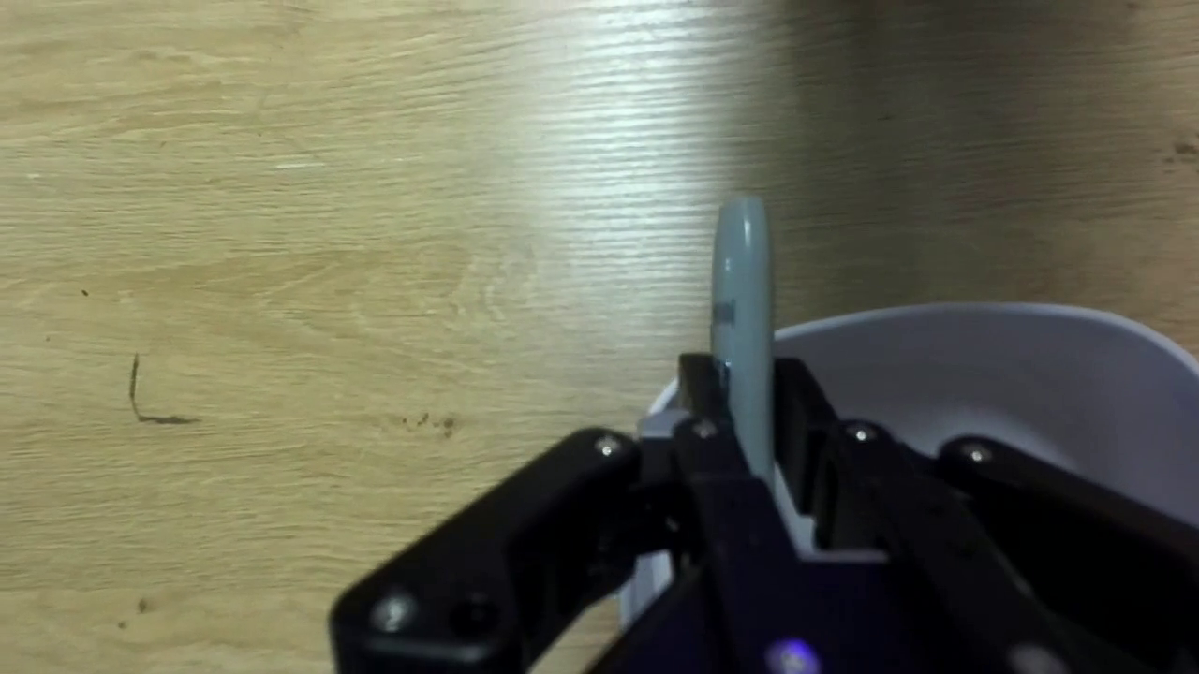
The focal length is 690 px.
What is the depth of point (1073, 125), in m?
0.268
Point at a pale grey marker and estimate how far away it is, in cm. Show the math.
Location: (745, 271)
Endpoints: (711, 343), (772, 342)
Apparent size = √((772 - 711)² + (343 - 342)²) = 61 px
Real size ≈ 1.5 cm
Distance = focal length · real size / apparent size = 690 · 1.5 / 61 = 17.0 cm
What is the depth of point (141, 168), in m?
0.301
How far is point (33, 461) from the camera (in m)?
0.284
